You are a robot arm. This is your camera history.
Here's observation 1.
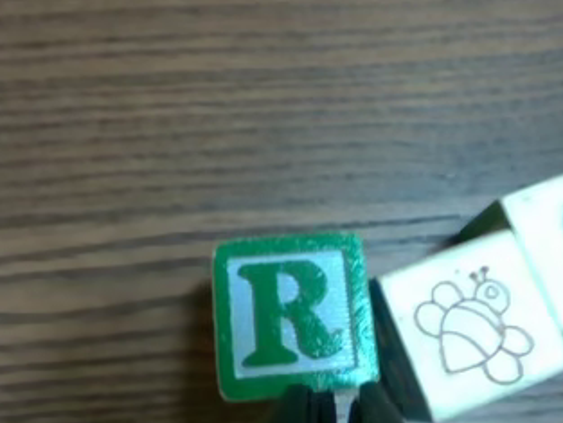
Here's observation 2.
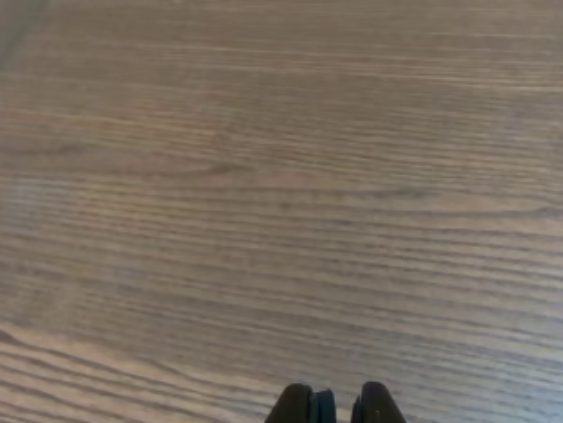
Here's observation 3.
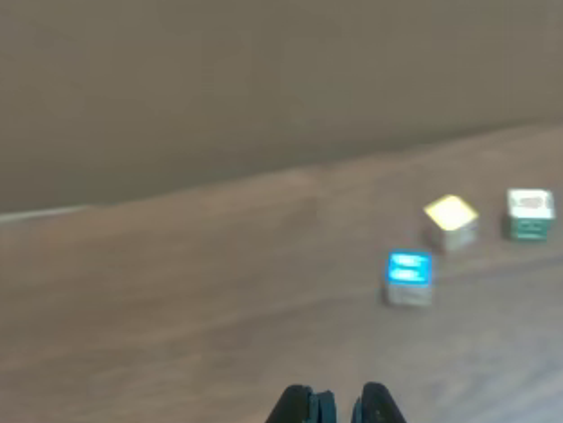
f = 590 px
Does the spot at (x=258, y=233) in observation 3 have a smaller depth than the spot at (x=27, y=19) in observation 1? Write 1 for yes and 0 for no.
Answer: 0
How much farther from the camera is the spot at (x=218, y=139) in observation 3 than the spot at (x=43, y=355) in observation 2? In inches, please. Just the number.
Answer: 11.6
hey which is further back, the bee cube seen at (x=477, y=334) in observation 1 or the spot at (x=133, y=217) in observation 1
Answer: spot at (x=133, y=217) in observation 1
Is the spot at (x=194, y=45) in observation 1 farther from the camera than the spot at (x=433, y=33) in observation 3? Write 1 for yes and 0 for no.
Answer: 0
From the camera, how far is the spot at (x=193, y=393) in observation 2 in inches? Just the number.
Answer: 11.0
